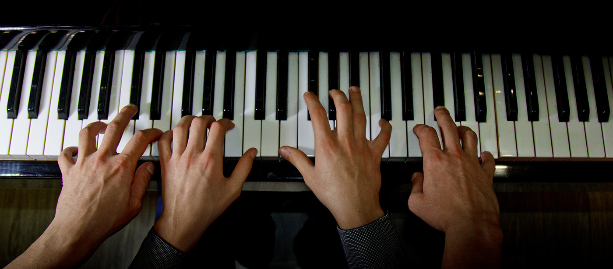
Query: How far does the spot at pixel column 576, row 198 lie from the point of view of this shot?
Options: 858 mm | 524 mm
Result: 524 mm
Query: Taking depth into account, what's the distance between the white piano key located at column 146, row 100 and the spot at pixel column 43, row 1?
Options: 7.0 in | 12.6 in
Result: 7.0 in
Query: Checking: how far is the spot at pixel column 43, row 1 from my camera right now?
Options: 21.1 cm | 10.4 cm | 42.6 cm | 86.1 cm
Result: 42.6 cm
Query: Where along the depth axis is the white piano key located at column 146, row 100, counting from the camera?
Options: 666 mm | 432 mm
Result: 432 mm
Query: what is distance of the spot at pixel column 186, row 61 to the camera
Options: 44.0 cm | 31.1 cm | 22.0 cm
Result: 44.0 cm
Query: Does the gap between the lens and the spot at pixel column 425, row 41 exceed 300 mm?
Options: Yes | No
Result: Yes
